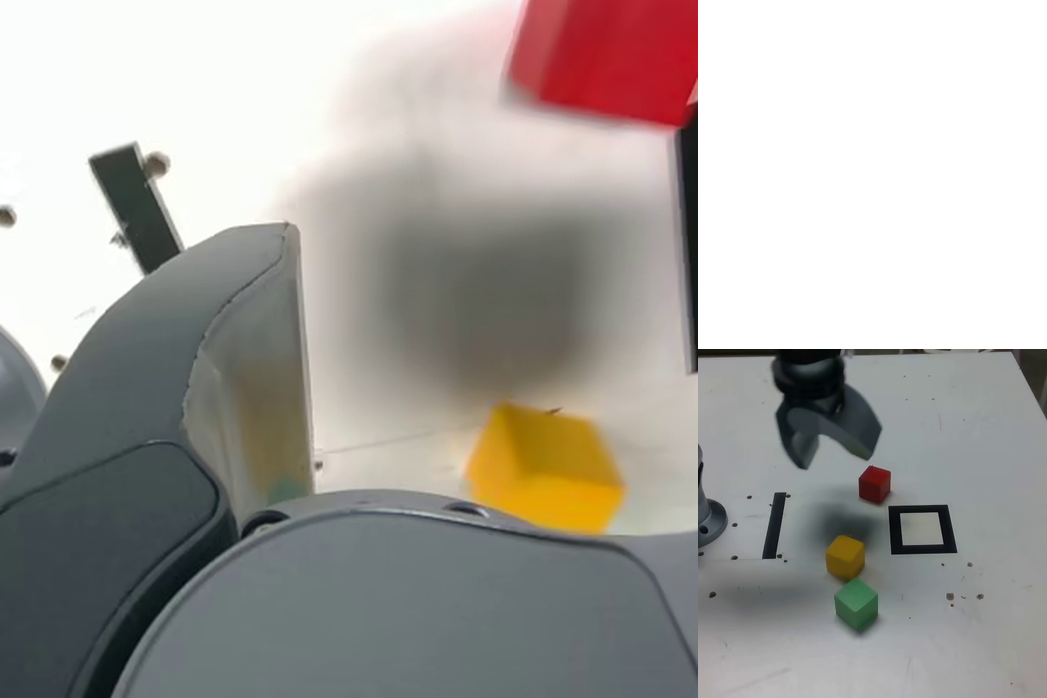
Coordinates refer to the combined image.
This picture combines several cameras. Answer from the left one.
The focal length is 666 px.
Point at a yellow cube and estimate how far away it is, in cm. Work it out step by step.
Pixel: (542, 469)
Edges: (476, 441), (625, 495)
Size in the image = sqrt((625 - 476)^2 + (495 - 441)^2) = 158 px
Physical size ≈ 6.1 cm
Depth = focal length * physical size / size in the image = 666 * 6.1 / 158 = 25.7 cm
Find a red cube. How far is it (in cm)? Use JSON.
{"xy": [624, 33], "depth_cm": 16.4}
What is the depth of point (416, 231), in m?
0.237
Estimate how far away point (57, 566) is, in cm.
6.3
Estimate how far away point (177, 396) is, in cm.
7.9
